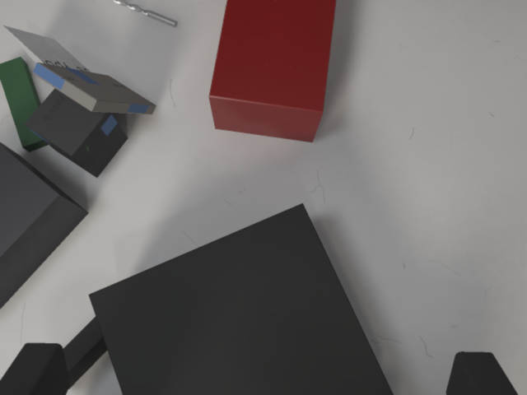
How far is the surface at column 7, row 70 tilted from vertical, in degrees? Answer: 90°
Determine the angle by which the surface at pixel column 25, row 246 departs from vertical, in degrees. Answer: 0°
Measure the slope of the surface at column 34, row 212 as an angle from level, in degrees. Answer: 1°
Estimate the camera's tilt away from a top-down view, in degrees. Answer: 14°
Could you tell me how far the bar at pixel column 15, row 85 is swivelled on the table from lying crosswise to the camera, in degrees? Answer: 67°
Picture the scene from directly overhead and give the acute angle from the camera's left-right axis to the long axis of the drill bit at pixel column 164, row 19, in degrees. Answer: 24°
